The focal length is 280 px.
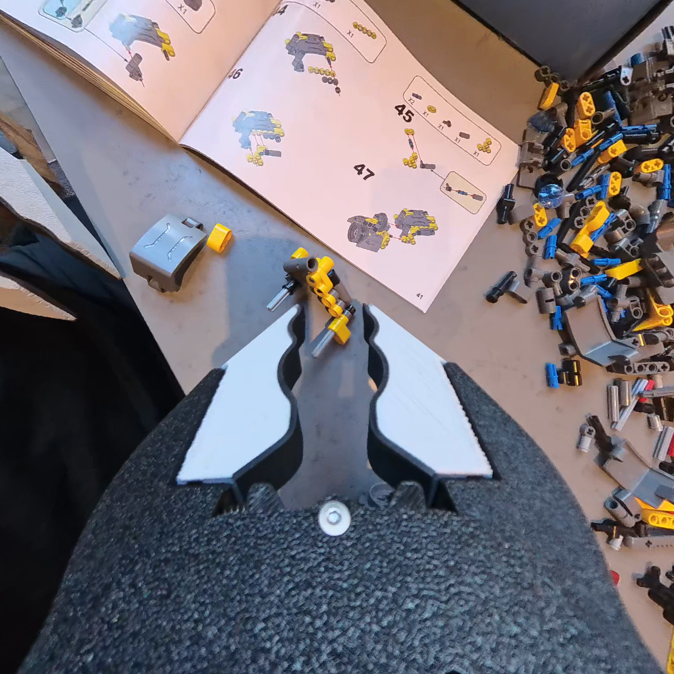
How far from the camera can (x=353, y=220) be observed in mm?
176

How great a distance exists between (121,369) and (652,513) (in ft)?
1.256

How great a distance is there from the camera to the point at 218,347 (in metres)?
0.172

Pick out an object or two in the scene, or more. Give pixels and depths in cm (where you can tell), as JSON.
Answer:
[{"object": "open instruction booklet", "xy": [328, 146], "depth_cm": 16.9}, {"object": "small yellow ring", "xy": [218, 237]}, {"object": "grey curved panel", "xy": [166, 251], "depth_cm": 15.2}, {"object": "grey table", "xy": [204, 335], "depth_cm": 17.2}]

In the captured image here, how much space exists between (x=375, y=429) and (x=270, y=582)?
3.9 cm

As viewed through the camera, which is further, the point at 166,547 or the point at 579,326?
the point at 579,326

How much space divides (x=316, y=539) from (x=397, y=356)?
63 millimetres

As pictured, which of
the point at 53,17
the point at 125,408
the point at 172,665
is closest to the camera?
the point at 172,665

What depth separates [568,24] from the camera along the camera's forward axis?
161mm

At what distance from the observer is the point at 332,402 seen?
0.177 meters

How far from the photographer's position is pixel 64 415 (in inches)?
6.80

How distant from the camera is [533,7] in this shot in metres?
0.163

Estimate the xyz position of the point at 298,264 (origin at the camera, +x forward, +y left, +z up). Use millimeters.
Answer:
(148, 20, 38)

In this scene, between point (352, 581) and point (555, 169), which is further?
point (555, 169)

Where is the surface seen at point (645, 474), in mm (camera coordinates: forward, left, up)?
(187, -204, -91)

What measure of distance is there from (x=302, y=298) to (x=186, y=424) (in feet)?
0.373

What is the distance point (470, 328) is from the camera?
184mm

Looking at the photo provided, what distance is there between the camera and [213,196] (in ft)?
0.564
